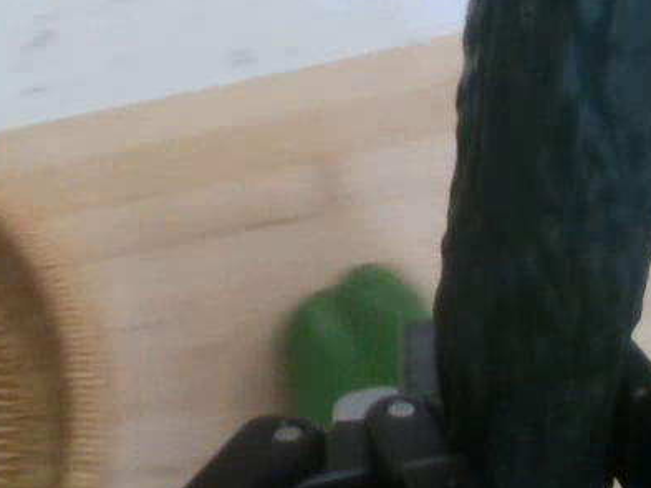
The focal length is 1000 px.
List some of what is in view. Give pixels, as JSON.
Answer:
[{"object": "cucumber", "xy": [573, 139]}]

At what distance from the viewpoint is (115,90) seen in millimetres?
465

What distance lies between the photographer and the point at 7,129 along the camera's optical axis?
0.464 m

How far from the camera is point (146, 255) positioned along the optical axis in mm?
441

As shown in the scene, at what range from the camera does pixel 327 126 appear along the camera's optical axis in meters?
0.448

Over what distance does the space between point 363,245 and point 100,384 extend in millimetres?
134

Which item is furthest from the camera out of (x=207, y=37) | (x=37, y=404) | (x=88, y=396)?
(x=207, y=37)

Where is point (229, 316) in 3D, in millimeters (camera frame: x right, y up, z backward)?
(-41, -31, -432)

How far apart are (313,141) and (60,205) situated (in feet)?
0.385

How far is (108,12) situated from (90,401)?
0.677 ft

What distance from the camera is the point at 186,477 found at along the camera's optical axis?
419mm

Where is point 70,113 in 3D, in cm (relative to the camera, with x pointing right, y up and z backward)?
(-11.8, 6.1, -46.4)

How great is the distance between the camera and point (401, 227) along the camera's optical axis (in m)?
0.435

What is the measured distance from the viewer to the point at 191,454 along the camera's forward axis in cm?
42.0

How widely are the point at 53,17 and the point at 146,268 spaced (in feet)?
0.440

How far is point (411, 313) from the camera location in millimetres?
369

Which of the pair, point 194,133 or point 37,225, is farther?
point 194,133

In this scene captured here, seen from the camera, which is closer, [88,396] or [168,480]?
[88,396]
